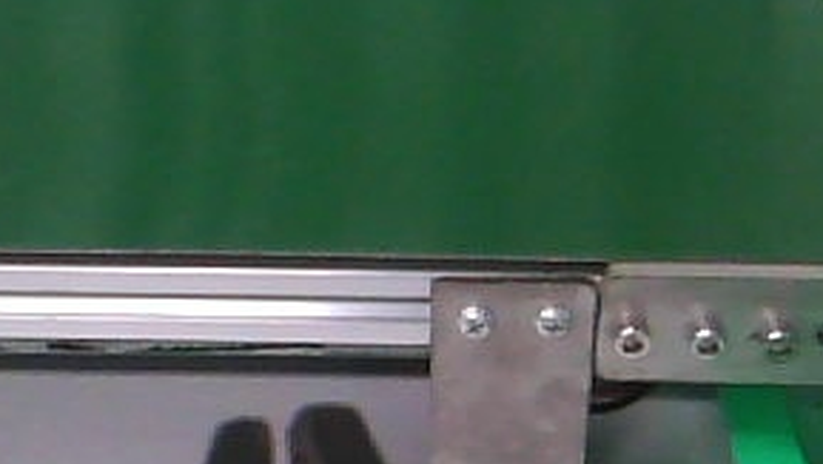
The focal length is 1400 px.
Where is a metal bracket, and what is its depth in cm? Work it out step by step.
Pixel: (508, 337)
Endpoints: (434, 401), (588, 401)
Span in pixels = 588 - 434 = 154 px
Actual span ~ 3.3 cm
Depth = focal length * actual span / span in pixels = 1400 * 3.3 / 154 = 30.0 cm
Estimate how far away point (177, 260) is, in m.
0.297
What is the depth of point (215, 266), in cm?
29.5
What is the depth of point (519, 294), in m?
0.289
